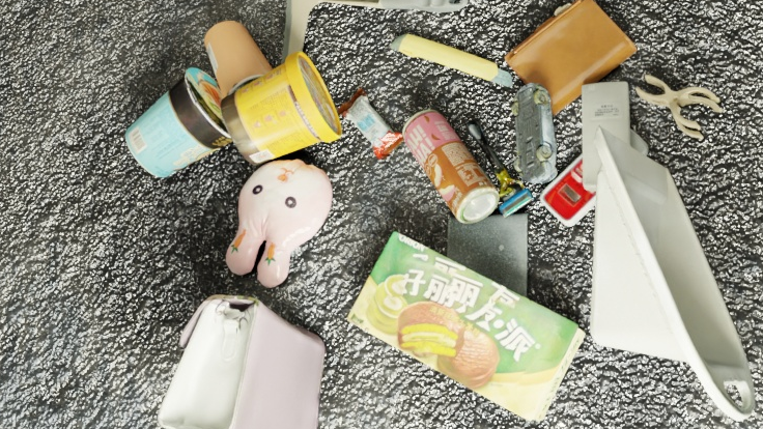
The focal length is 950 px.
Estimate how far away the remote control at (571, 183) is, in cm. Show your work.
Edge pixels: (552, 214), (635, 132)
Physical size across the line of sight ~ 13.6 cm
Apparent size = sqrt((635 - 552)**2 + (214 - 132)**2) = 117 px
Distance = focal length * physical size / apparent size = 950 * 13.6 / 117 = 110.4 cm
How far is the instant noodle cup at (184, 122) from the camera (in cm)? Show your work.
Edge pixels: (128, 149), (221, 97)
Physical size across the line of sight ~ 13.7 cm
Apparent size = sqrt((221 - 128)**2 + (149 - 97)**2) = 107 px
Distance = focal length * physical size / apparent size = 950 * 13.7 / 107 = 121.6 cm
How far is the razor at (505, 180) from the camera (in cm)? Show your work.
Edge pixels: (468, 123), (529, 203)
Physical size across the line of sight ~ 12.0 cm
Apparent size = sqrt((529 - 468)**2 + (203 - 123)**2) = 101 px
Distance = focal length * physical size / apparent size = 950 * 12.0 / 101 = 112.9 cm
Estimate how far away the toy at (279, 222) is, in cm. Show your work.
Edge pixels: (313, 164), (261, 284)
Physical size across the line of sight ~ 16.0 cm
Apparent size = sqrt((313 - 261)**2 + (284 - 164)**2) = 131 px
Distance = focal length * physical size / apparent size = 950 * 16.0 / 131 = 116.0 cm
